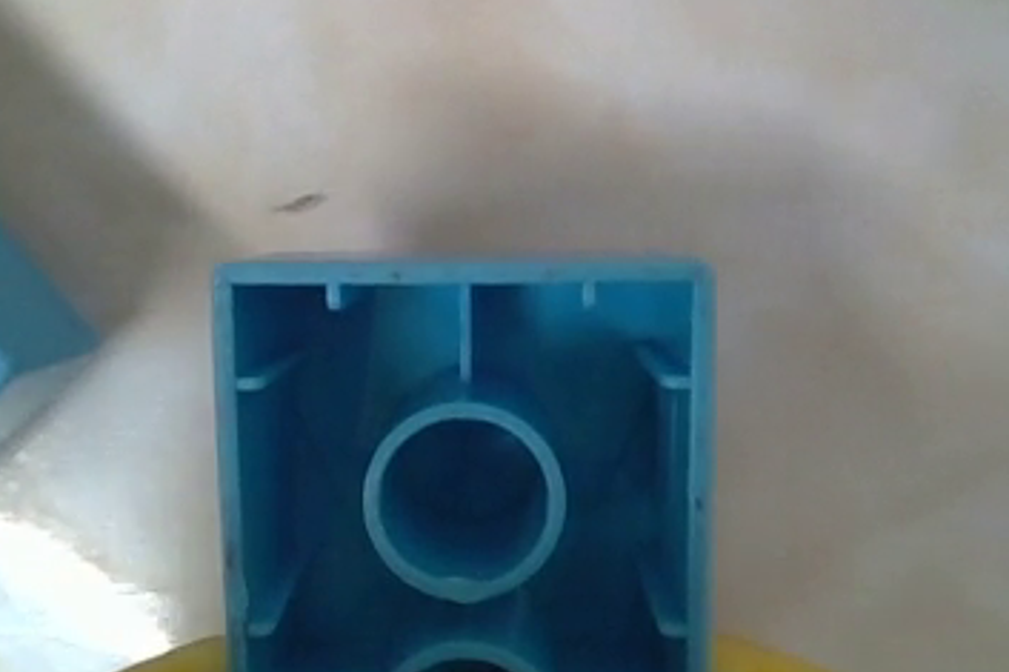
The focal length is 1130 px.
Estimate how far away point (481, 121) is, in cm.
10.3
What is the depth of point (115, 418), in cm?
10.5
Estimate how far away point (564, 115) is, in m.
0.103
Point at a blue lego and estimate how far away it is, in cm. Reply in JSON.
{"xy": [470, 447], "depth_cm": 8.6}
